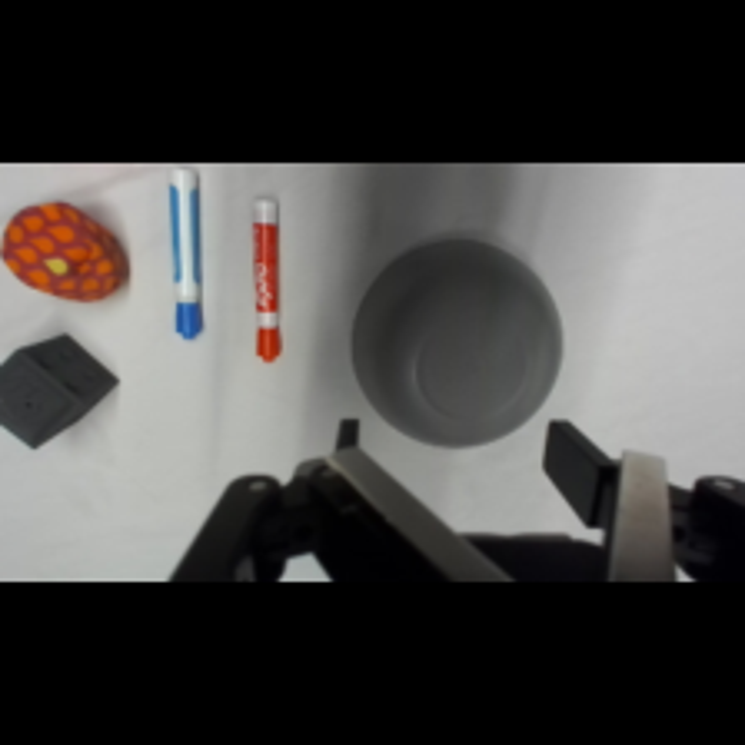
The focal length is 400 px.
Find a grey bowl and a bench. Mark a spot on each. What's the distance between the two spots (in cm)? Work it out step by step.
Grey bowl: pixel (457, 340), depth: about 28.4 cm
Bench: pixel (666, 267), depth: about 33.9 cm
Difference in the image plane: about 19.9 cm
Depth difference = 33.9 - 28.4 = 5.5 cm
Distance = sqrt(difference in the image plane^2 + depth difference^2) = sqrt(19.9^2 + 5.5^2) = 20.6 cm
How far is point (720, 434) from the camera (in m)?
0.387
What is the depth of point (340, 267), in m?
0.323
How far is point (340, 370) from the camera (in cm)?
34.8
